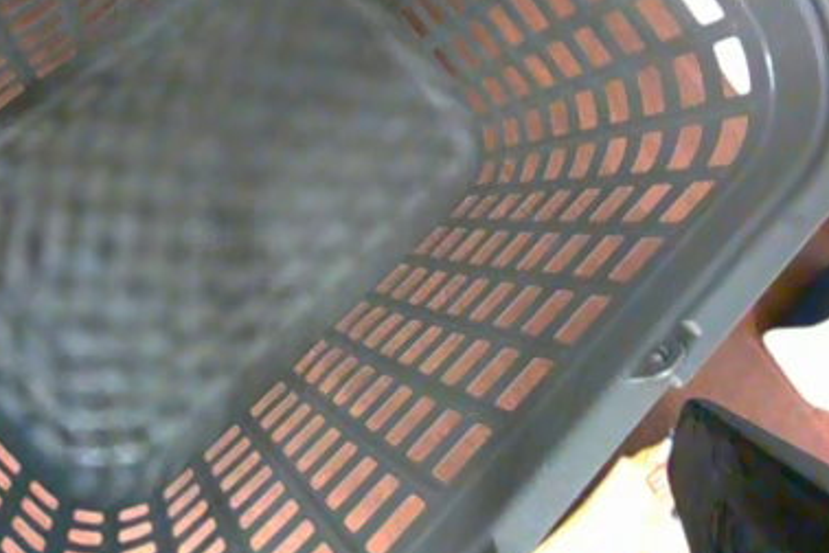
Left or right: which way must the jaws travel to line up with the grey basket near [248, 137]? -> Left.
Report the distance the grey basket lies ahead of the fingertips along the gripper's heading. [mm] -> 366 millimeters.
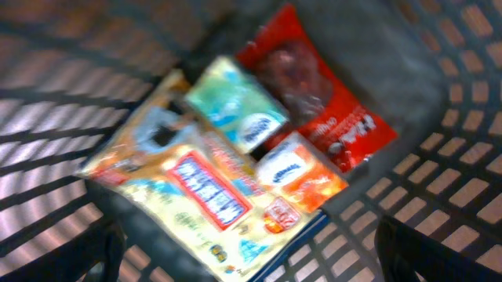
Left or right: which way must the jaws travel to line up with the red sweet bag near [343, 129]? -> Right.
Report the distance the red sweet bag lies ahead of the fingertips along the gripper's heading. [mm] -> 153 millimeters.
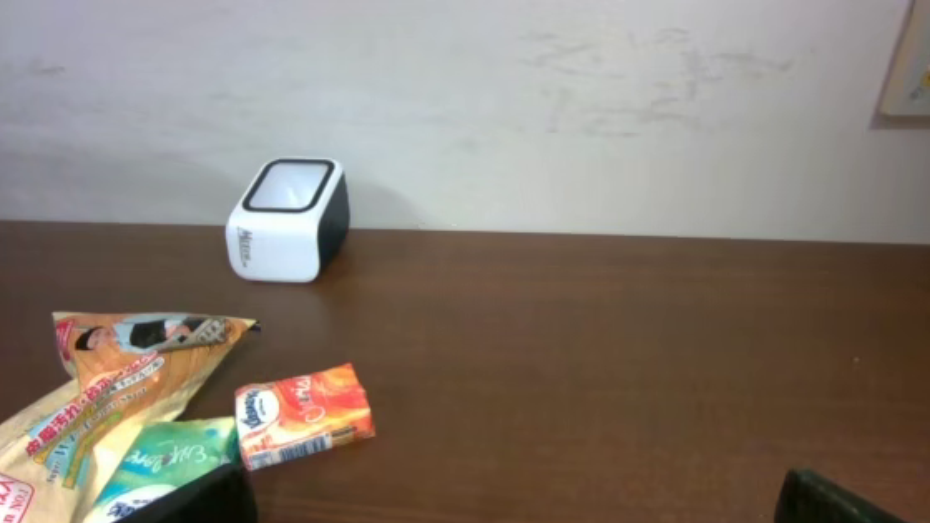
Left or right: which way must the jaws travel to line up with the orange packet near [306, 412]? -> Left.
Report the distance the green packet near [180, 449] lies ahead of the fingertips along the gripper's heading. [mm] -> 157 millimeters.
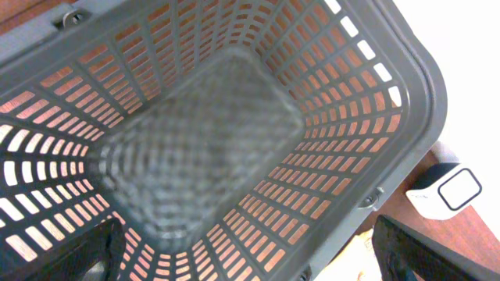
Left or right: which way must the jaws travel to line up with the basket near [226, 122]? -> Left.
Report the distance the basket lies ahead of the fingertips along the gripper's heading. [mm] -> 366 millimeters.
